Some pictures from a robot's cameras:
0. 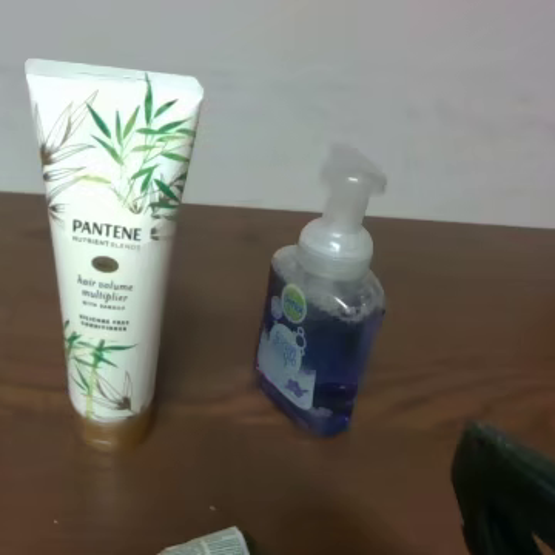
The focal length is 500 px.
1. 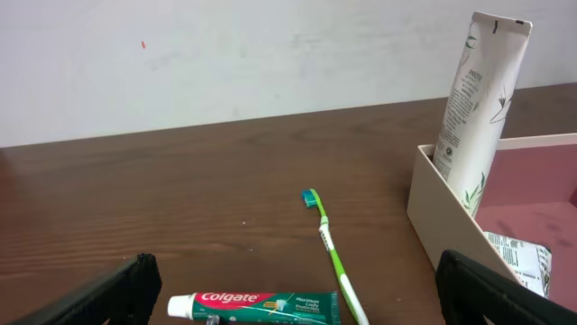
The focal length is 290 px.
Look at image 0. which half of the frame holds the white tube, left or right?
left

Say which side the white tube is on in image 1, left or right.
right

